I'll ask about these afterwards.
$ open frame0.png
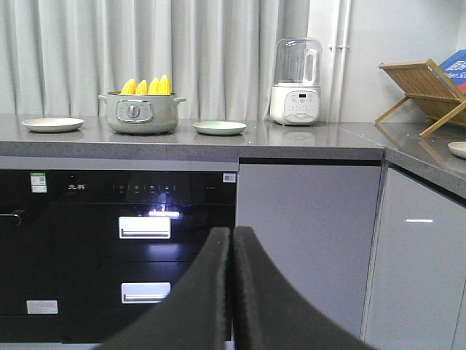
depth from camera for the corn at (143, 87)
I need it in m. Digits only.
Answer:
1.36
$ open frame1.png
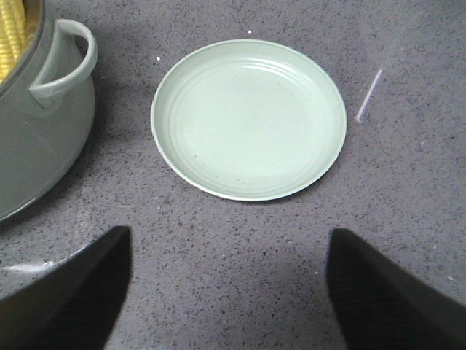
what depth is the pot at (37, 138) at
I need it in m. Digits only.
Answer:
0.29
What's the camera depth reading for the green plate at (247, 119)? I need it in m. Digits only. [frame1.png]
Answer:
0.39
